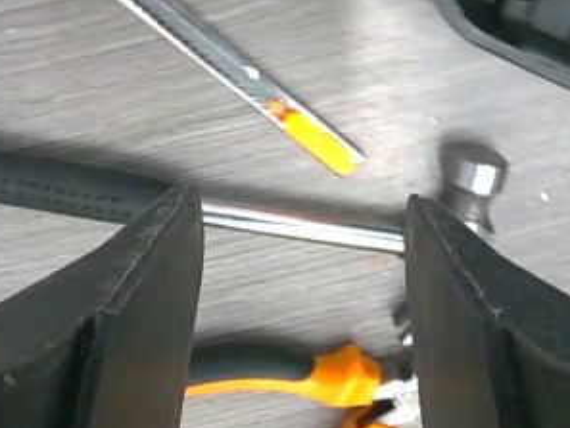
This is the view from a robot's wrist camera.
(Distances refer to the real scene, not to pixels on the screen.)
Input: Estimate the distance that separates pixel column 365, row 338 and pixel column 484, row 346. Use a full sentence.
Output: The vector from pixel column 365, row 338 to pixel column 484, row 346 has a length of 8.3in.
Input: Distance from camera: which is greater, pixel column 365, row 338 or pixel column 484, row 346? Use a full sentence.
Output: Comparing pixel column 484, row 346 and pixel column 365, row 338, the more distant object is pixel column 365, row 338.
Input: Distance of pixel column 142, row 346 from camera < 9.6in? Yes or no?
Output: Yes
